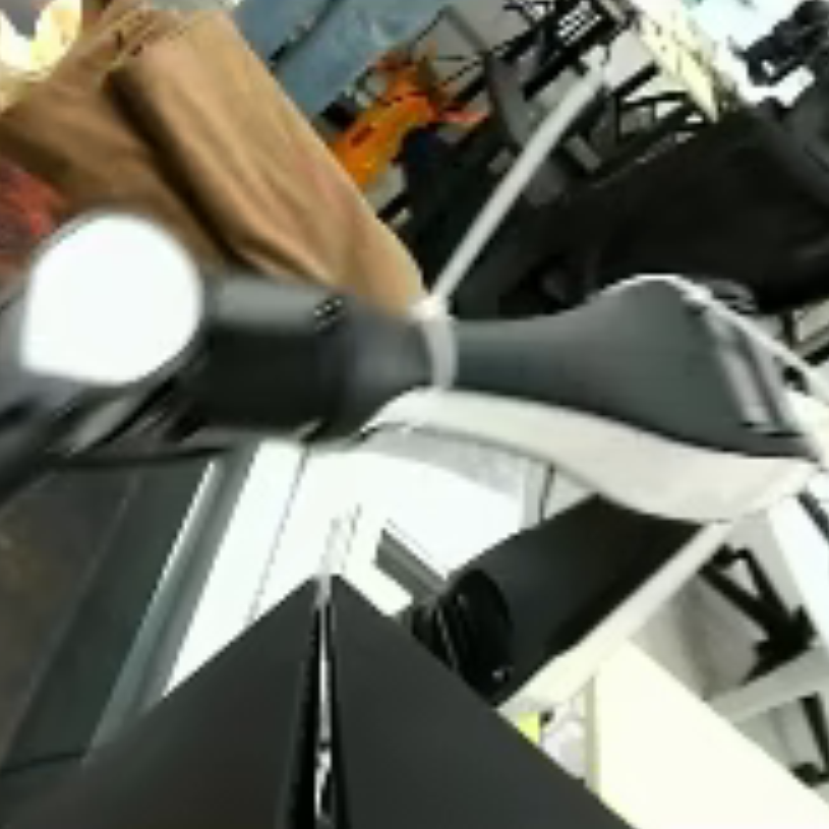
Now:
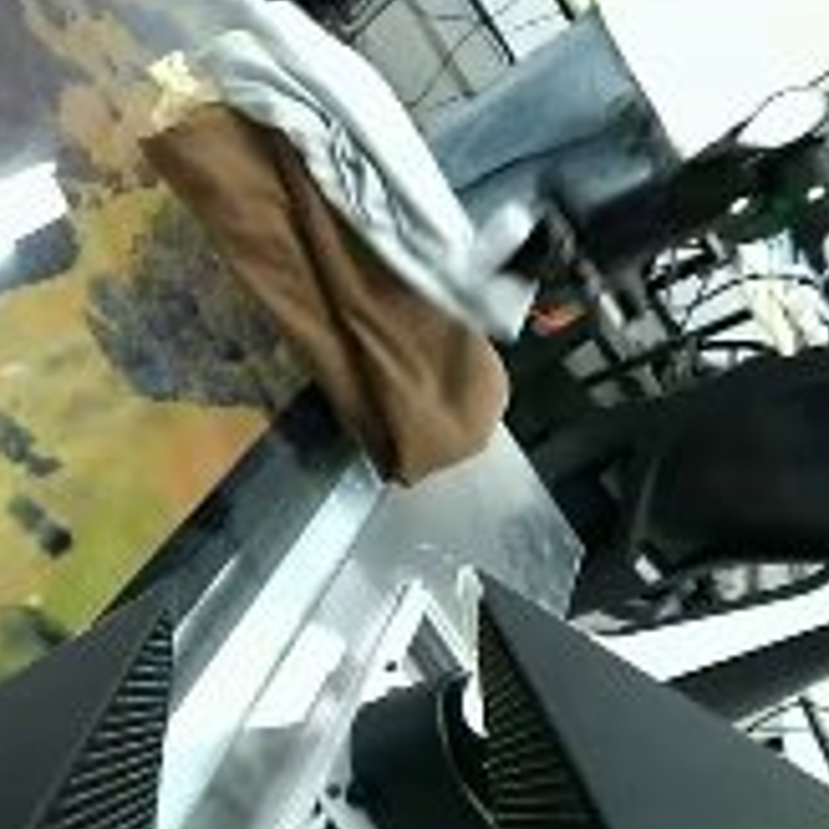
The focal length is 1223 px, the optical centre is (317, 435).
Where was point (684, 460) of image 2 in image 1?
[619, 251]
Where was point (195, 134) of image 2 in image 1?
[34, 113]
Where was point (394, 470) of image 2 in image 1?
hidden
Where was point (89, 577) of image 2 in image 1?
hidden
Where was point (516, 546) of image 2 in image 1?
hidden
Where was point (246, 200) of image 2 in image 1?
[105, 167]
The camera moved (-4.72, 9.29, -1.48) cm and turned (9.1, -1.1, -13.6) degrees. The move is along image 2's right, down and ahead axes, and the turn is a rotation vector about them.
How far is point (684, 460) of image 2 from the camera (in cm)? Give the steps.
In image 1: (619, 251)
Lens distortion: small
With the camera's turn undone = (619, 251) rotated by (-9.1, 1.1, 13.6) degrees = (654, 523)
Shift in y = 523 − 460 = 63 px
Pixels from centre = 523 − 435 = 88 px
Depth = (focal length × move down − pixels from centre × move ahead) ÷ shift = (1223 × 9.29 − 88 × (-1.48)) ÷ 63 = (11361.67 − (-130.24)) ÷ 63 = 11491.91 ÷ 63 = 182.4 cm
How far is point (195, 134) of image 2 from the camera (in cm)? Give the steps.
In image 1: (34, 113)
Lens distortion: small
With the camera's turn undone = (34, 113) rotated by (-9.1, 1.1, 13.6) degrees = (125, 261)
Shift in y = 261 − 134 = 127 px
Pixels from centre = 261 − 435 = -174 px
Depth = (focal length × move down − pixels from centre × move ahead) ÷ shift = (1223 × 9.29 − (-174) × (-1.48)) ÷ 127 = (11361.67 − 257.52) ÷ 127 = 11104.15 ÷ 127 = 87.4 cm
